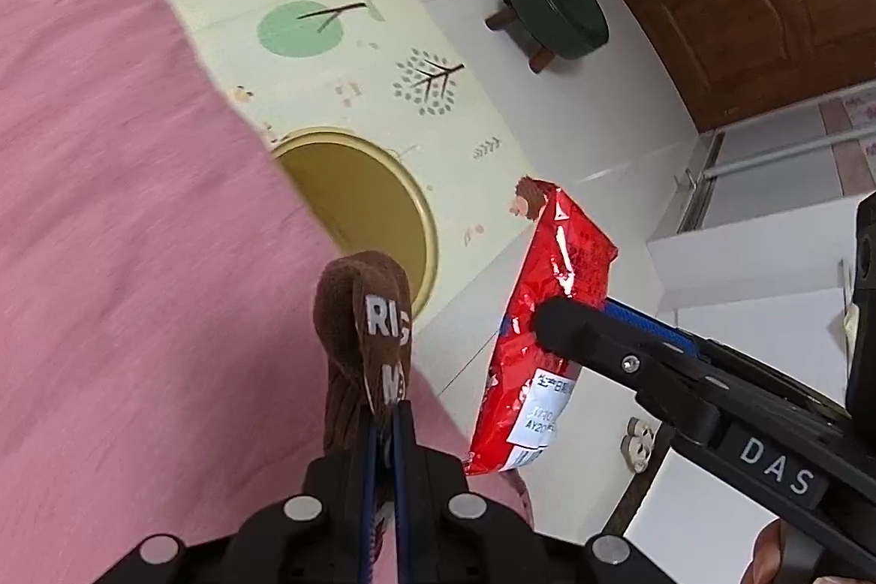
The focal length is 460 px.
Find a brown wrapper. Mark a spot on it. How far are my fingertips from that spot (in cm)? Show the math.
Where the fingertips would meet: pixel (382, 424), depth ~ 13.1 cm
Brown wrapper: pixel (362, 329), depth ~ 11.4 cm
Ahead = object depth - fingertip depth = 11.4 - 13.1 = -1.7 cm
Right of the fingertips ~ -0.5 cm
Down from the fingertips ~ -2.9 cm
Straight-line distance = sqrt(ahead**2 + right**2 + down**2) = sqrt((-1.7)**2 + (-0.5)**2 + (-2.9)**2) = 3.4 cm
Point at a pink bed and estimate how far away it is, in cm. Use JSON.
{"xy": [6, 254], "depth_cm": 18.7}
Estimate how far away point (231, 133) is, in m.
0.27
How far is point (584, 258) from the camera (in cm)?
16.1
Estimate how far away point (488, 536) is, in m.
0.07
